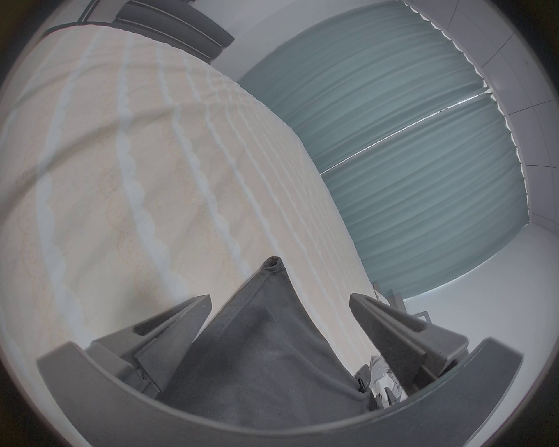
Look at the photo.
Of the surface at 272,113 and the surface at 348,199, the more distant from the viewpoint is the surface at 348,199.
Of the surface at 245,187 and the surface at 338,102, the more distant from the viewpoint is the surface at 338,102.
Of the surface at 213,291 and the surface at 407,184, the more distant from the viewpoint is the surface at 407,184.
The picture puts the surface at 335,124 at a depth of 121.7 cm.
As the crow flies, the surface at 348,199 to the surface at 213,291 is 145.5 cm.
